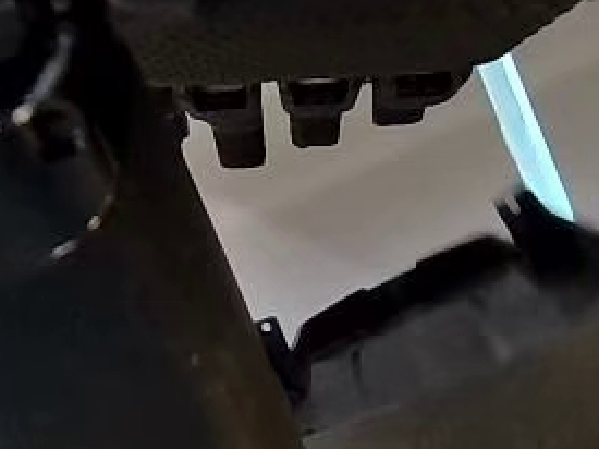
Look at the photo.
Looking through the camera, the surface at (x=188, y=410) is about 6.2 centimeters away.
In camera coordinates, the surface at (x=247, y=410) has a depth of 6.6 centimeters.
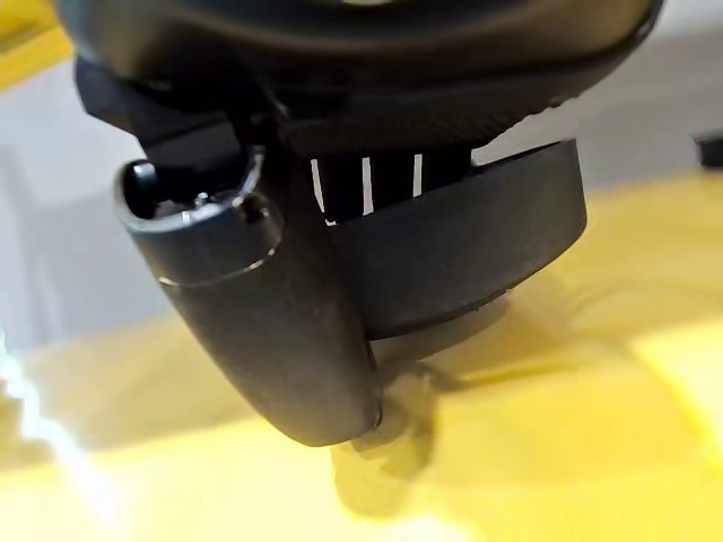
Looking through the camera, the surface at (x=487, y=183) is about 7.2 centimeters away.
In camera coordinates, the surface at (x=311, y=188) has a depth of 6.8 centimeters.
